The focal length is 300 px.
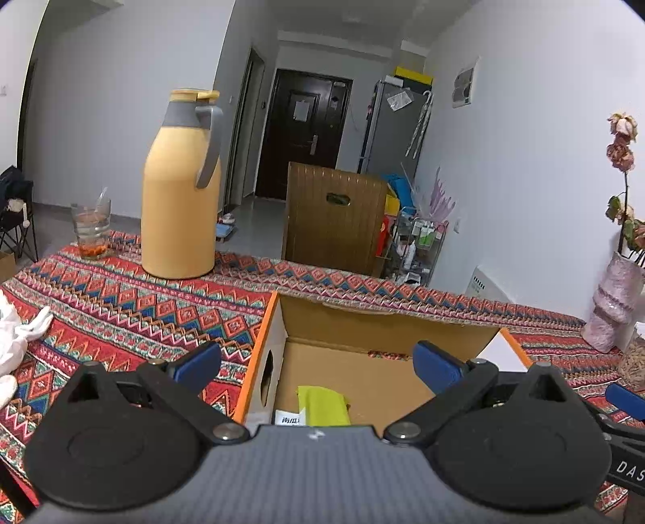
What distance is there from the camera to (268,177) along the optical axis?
462.3cm

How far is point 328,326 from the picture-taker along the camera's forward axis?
1.236 feet

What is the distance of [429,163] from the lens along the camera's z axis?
8.115ft

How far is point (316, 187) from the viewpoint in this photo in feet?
3.531

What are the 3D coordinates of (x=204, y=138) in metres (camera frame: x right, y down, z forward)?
(-0.173, -0.199, 0.405)

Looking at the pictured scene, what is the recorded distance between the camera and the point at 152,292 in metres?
0.418

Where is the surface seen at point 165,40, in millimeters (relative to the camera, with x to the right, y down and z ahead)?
(-1403, -2106, 1899)

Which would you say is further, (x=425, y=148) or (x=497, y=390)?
(x=425, y=148)

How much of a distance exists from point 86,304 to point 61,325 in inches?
2.34

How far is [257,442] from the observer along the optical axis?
0.055 meters

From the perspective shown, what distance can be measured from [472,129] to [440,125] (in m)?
0.687

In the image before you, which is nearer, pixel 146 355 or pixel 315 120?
pixel 146 355

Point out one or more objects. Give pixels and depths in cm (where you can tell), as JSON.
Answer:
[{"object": "open cardboard box", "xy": [386, 326], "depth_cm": 37.6}, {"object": "white glove", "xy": [16, 342]}, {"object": "glass", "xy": [92, 227]}, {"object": "green packet", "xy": [322, 405], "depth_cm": 24.7}, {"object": "yellow thermos", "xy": [179, 193], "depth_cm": 41.5}, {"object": "white snack packet", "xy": [286, 418]}]

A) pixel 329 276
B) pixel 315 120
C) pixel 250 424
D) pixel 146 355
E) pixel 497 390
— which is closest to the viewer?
pixel 497 390

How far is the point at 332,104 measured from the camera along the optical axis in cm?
417.3

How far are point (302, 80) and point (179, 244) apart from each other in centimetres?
457.9

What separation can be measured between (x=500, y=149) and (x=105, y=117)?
3.328 metres

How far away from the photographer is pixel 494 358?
14.23 inches
